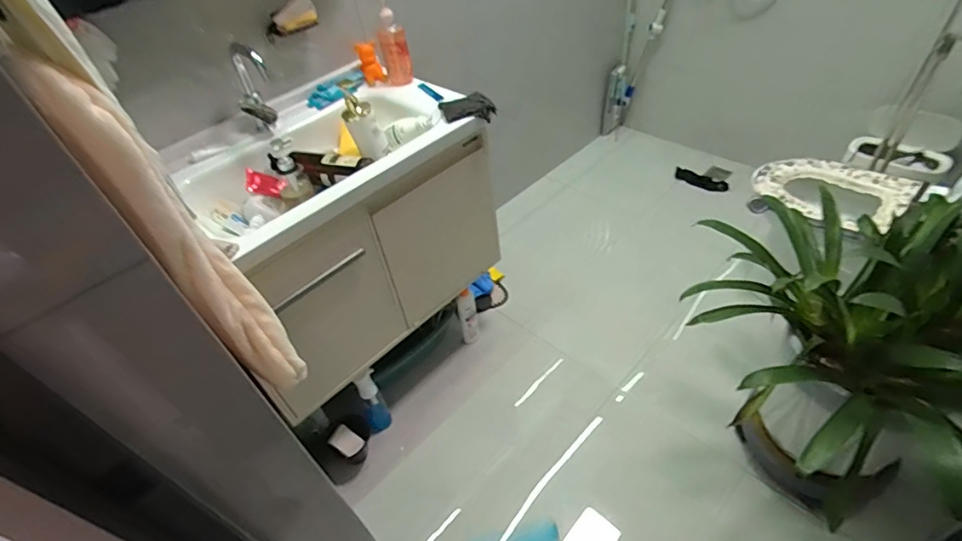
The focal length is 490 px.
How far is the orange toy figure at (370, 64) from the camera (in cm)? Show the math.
Edge pixels: (361, 42), (378, 84)
Actual span ≈ 13.1 cm
Span in pixels = √((378 − 361)² + (84 − 42)²) = 45 px
Depth = focal length × actual span ÷ span in pixels = 490 × 13.1 ÷ 45 = 142.6 cm
